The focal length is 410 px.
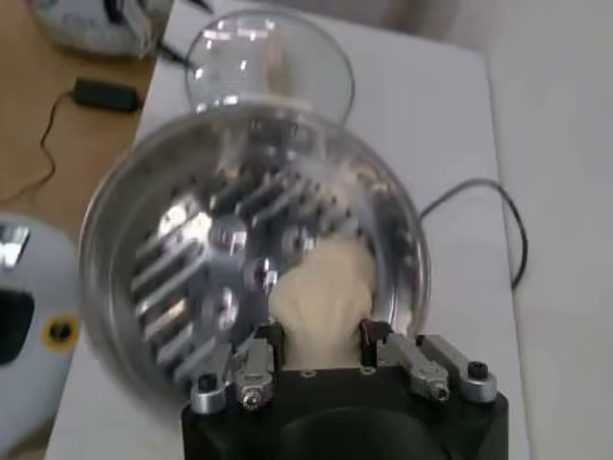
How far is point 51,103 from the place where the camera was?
4.858 feet

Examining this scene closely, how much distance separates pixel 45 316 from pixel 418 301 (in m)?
0.937

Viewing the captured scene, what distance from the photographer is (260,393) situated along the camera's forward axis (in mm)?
142

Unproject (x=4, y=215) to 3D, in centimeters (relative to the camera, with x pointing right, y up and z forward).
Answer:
(-78.9, 3.7, 105.5)

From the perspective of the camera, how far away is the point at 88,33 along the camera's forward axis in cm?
150.9

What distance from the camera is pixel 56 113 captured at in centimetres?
146.8

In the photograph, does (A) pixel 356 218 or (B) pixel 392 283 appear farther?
(A) pixel 356 218

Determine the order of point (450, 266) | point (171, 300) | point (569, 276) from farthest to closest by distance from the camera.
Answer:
point (450, 266) → point (569, 276) → point (171, 300)

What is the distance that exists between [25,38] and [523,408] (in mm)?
1976

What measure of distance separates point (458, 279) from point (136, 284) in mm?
454

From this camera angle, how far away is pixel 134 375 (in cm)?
32.4

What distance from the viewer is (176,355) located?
36.9 centimetres

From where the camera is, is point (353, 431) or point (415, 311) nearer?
point (353, 431)

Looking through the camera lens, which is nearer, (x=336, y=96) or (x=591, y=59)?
(x=591, y=59)

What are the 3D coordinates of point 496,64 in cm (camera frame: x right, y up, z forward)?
(34.6, 30.1, 75.5)

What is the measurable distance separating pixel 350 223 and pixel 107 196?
0.767 feet

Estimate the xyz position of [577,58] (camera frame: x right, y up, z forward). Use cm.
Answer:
(37.0, 23.4, 56.6)

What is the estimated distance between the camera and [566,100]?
574 mm

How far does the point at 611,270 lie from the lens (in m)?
0.460

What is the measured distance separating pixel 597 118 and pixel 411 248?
342 mm

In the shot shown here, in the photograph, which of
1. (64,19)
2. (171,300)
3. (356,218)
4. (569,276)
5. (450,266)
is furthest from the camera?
(64,19)

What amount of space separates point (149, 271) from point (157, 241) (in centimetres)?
3.2

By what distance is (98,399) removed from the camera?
47.0 centimetres
